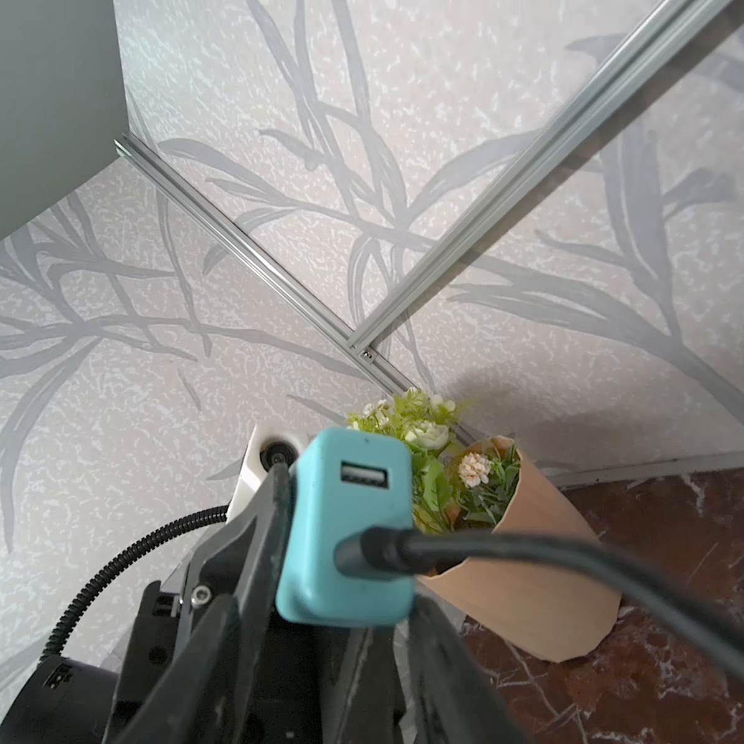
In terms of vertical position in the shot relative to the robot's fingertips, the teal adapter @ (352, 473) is further up.
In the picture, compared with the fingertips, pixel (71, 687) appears lower.
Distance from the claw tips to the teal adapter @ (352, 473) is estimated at 1 in.
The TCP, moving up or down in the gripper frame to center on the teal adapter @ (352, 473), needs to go 1 in up.
